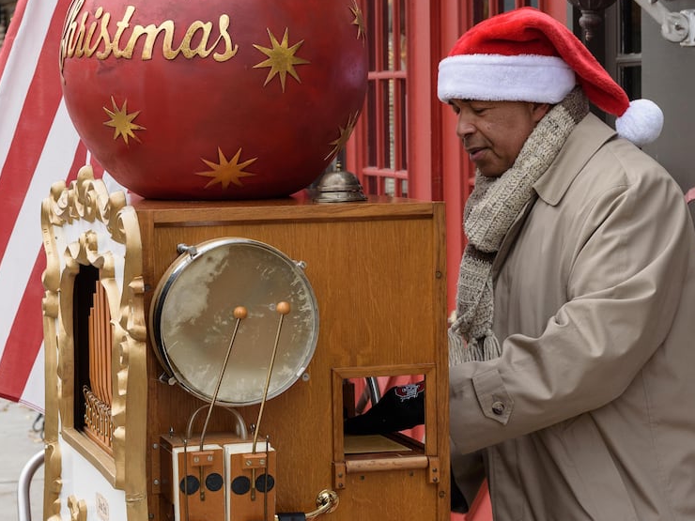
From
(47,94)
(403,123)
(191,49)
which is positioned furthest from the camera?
(403,123)

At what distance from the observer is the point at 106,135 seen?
98.9 inches

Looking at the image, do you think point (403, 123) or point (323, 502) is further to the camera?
point (403, 123)

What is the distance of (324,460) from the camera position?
7.92 ft

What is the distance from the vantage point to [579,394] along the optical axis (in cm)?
259

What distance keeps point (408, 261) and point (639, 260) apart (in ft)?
1.55

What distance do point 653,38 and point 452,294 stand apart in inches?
62.0

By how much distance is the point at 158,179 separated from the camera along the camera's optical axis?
2488 millimetres

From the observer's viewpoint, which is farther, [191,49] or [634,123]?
[634,123]

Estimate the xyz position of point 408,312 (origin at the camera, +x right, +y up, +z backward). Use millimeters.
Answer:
(101, -86, -2443)

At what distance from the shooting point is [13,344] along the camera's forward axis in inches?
174

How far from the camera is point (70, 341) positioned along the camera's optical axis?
280cm

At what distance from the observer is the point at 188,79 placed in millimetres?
2396

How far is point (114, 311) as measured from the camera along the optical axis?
7.56 feet

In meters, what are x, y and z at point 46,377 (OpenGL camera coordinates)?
(-0.61, -0.24, -2.95)

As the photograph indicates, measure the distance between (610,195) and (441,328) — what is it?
0.45 metres

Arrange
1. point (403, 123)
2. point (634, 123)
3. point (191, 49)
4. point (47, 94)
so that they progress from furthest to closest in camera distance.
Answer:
point (403, 123)
point (47, 94)
point (634, 123)
point (191, 49)

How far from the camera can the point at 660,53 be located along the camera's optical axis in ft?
14.6

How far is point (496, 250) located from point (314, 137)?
51 centimetres

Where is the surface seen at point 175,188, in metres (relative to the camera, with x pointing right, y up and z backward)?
(-0.29, 0.12, -2.49)

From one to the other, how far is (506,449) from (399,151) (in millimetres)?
3537

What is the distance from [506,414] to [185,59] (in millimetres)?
830

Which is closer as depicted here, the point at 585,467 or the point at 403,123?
the point at 585,467
